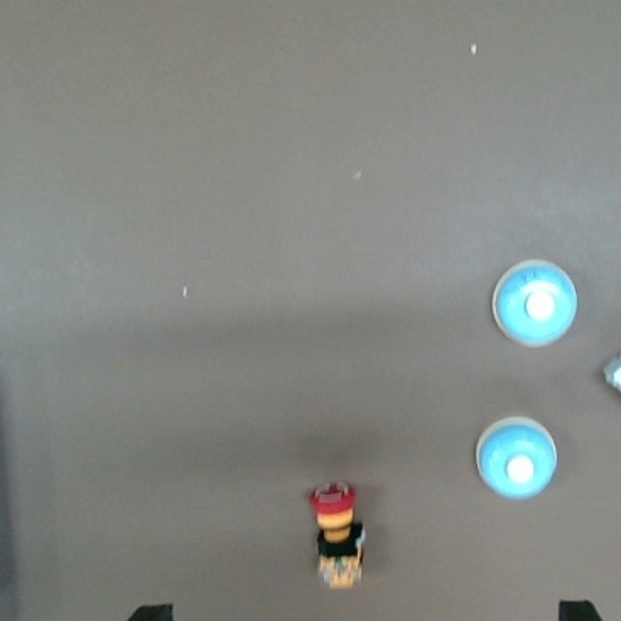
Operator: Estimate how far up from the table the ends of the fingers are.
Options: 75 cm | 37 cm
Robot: 37 cm
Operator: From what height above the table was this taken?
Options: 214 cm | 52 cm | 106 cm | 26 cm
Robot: 52 cm
